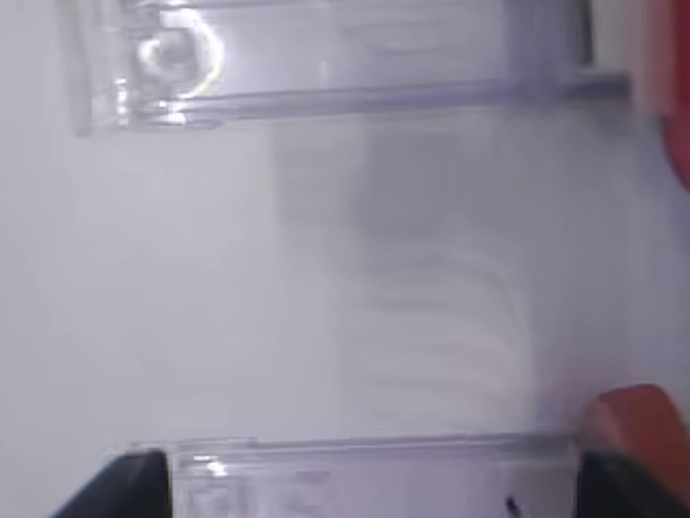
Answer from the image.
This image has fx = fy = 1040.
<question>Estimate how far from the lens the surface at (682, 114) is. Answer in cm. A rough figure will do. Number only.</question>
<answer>22</answer>
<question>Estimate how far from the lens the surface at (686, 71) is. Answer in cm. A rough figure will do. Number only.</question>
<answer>22</answer>
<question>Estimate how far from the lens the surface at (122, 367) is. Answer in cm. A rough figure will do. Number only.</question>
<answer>29</answer>
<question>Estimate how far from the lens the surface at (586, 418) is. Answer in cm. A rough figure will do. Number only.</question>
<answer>27</answer>
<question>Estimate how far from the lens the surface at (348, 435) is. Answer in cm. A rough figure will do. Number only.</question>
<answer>30</answer>
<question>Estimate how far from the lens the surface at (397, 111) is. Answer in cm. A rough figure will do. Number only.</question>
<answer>27</answer>
